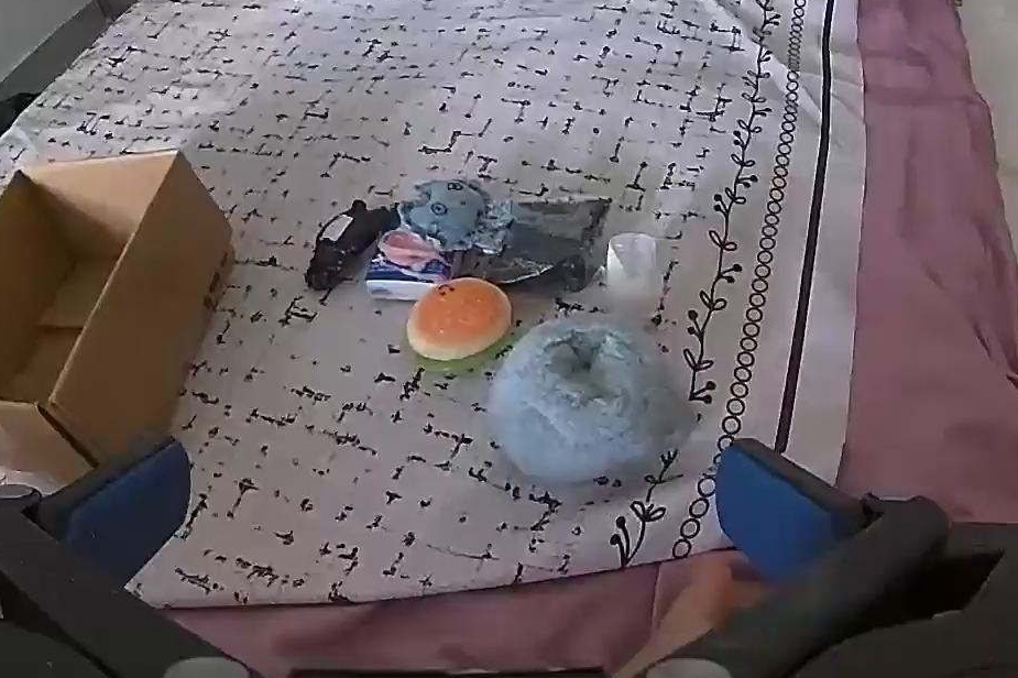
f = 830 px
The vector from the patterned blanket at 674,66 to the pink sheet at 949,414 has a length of 364 mm.
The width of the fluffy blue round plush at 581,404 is 91 mm.
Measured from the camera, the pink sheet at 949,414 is 359 mm away.
